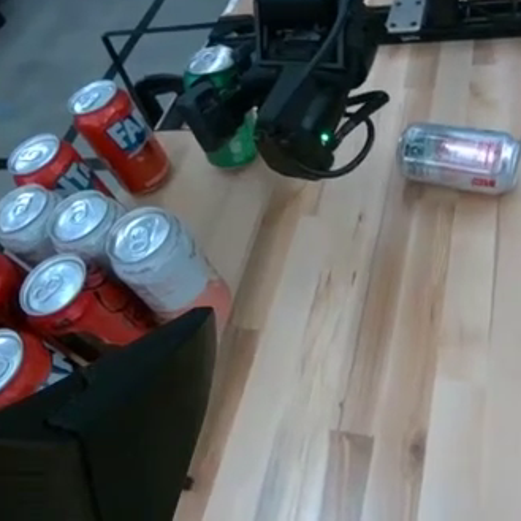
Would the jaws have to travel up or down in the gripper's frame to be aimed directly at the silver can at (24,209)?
down
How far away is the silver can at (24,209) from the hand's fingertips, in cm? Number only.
44.3
